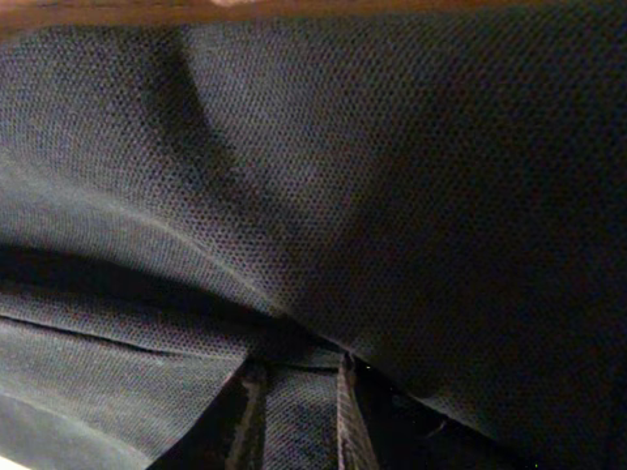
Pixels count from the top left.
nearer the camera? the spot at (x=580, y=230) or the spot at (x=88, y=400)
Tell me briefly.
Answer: Going with the spot at (x=580, y=230).
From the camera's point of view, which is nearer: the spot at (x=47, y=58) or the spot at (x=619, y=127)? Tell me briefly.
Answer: That would be the spot at (x=619, y=127).
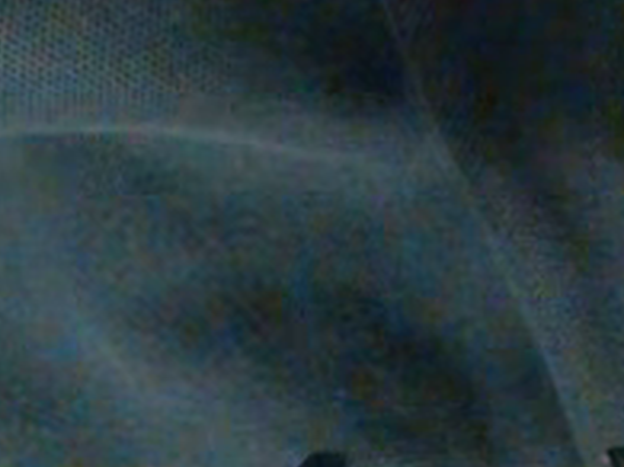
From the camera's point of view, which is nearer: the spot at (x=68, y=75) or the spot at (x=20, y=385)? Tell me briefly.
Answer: That would be the spot at (x=68, y=75).
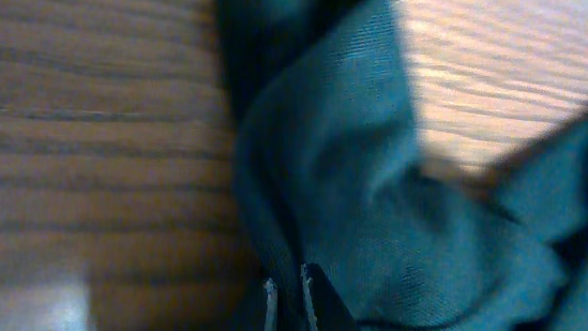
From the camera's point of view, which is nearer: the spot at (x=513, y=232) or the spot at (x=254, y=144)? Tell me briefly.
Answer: That would be the spot at (x=254, y=144).
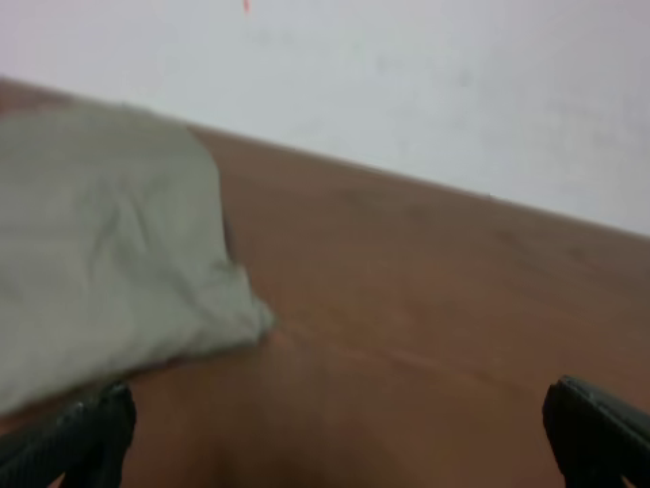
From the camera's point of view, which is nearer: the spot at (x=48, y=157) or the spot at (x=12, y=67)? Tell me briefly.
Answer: That would be the spot at (x=48, y=157).
